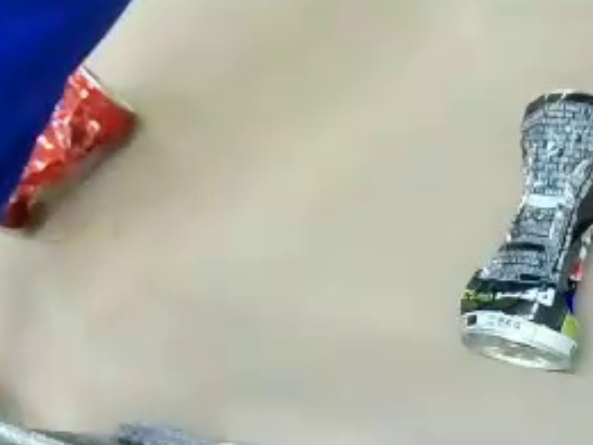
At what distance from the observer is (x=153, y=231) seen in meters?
0.517

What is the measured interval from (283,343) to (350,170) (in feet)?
0.350

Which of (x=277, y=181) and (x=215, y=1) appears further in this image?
(x=215, y=1)

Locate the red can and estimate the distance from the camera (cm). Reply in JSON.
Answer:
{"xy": [60, 149], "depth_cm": 53.5}

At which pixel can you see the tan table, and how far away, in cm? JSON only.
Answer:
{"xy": [363, 181], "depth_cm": 46.7}

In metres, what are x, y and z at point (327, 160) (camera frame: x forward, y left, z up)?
(0.482, -0.018, 0.036)

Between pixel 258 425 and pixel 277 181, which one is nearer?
pixel 258 425

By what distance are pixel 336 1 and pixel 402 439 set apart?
287mm

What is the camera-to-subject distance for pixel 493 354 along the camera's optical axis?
39.0 centimetres

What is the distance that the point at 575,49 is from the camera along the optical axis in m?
0.444

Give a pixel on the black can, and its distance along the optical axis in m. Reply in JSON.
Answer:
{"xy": [543, 231], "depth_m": 0.363}

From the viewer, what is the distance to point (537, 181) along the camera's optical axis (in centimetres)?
37.5

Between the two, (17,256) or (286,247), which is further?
(17,256)

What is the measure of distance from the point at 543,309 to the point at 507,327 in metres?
0.018

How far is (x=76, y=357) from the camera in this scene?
0.507m

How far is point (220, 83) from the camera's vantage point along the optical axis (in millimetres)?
541

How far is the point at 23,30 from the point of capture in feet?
0.888

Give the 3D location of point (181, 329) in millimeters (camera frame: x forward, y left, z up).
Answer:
(481, 69, -62)

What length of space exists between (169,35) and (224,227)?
6.61 inches

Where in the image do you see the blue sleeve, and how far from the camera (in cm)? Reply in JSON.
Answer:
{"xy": [1, 21], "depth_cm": 26.5}

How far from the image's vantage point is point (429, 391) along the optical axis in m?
0.404
